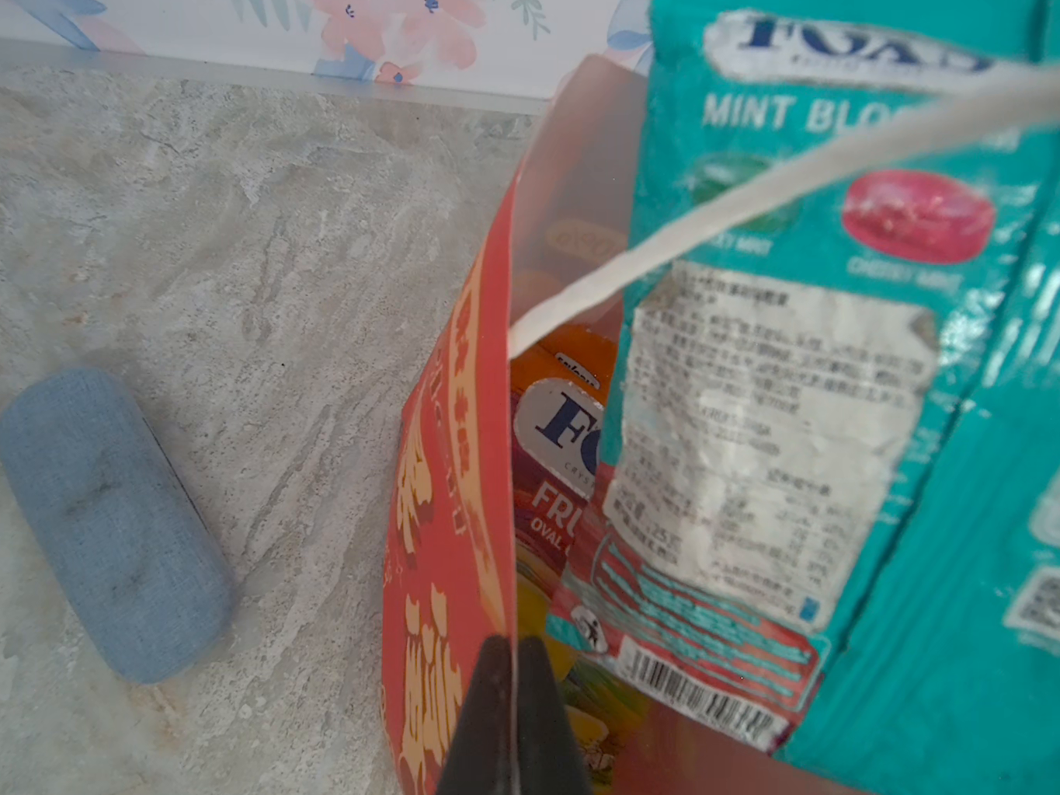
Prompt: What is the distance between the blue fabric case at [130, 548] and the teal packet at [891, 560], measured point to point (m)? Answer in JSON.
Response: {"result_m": 0.304}

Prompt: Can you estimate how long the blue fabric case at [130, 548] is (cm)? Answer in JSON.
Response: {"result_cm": 15.7}

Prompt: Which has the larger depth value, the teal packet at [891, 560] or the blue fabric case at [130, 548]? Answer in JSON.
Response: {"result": "blue fabric case"}

